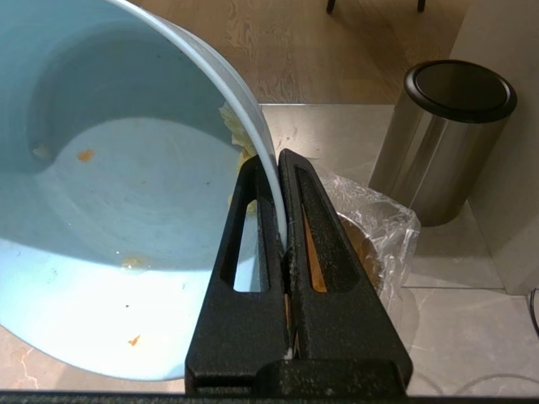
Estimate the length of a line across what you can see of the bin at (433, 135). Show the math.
True size: about 20.1 cm
Edge pixels: (393, 114), (484, 162)
Size in pixels = sqrt((484 - 393)^2 + (162 - 114)^2) = 103 px
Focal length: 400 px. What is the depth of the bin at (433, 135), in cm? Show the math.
Distance from the camera = focal length * true size / size in pixels = 400 * 20.1 / 103 = 78.1 cm
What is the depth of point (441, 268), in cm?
85.4
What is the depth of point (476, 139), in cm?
73.8
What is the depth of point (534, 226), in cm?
73.6
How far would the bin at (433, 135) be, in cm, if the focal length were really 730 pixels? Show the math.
Distance from the camera = focal length * true size / size in pixels = 730 * 20.1 / 103 = 142.5 cm
